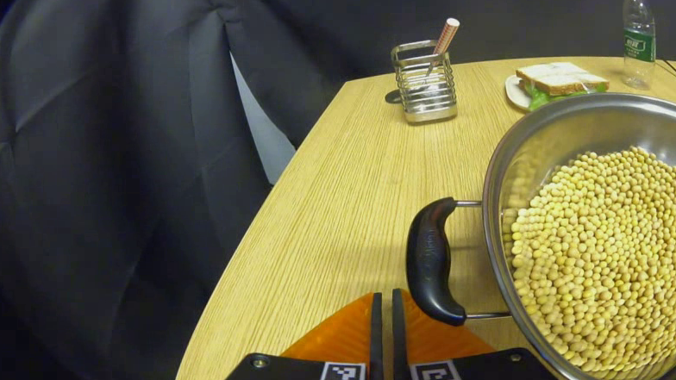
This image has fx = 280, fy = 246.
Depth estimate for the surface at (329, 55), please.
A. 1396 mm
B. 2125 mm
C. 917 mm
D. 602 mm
D. 602 mm
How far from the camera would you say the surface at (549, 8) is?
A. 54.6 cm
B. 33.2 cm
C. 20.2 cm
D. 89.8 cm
B. 33.2 cm
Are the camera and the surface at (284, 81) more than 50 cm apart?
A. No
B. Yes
B. Yes
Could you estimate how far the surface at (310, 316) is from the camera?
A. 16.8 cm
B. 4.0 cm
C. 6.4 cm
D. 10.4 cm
A. 16.8 cm
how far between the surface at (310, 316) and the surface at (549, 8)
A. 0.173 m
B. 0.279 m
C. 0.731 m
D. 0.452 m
C. 0.731 m
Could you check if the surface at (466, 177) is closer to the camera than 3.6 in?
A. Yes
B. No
B. No
